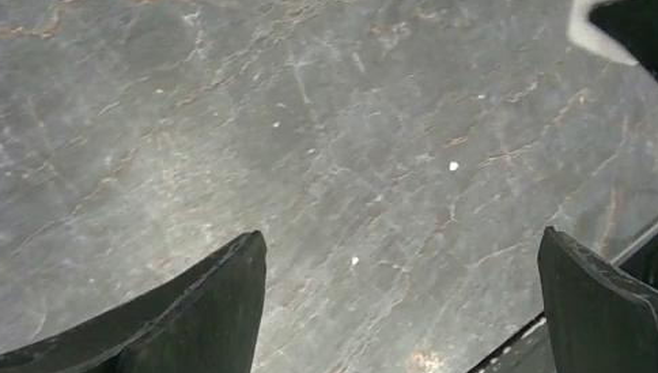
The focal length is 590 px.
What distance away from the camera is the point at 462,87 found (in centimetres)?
39.5

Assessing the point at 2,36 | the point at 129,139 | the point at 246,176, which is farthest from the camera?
the point at 246,176

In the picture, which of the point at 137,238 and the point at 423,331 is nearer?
the point at 137,238

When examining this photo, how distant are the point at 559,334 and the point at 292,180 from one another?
0.218m

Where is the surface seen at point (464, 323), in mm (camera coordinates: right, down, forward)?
(98, 99, 416)

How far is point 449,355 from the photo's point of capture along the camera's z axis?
41.1 centimetres

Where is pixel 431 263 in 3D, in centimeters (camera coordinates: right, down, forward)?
(7.0, 5.2, 39.4)

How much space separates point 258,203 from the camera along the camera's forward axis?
323 millimetres

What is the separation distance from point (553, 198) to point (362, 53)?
0.217 metres

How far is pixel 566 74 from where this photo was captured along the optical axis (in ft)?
1.495

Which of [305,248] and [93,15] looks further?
[305,248]

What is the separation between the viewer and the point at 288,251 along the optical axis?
0.335 metres

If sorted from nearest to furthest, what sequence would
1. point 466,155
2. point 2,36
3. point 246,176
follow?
point 2,36, point 246,176, point 466,155

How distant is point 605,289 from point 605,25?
0.862 feet

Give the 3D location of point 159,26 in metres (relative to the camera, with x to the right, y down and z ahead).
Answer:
(-0.079, -0.076, 0.288)

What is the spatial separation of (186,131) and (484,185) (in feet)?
0.713

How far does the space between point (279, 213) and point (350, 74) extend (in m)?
0.091

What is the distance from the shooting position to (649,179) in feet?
1.769

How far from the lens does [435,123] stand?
0.385 m

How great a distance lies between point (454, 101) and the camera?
1.287ft

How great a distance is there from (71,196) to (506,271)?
0.988 feet

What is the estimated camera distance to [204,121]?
303 mm
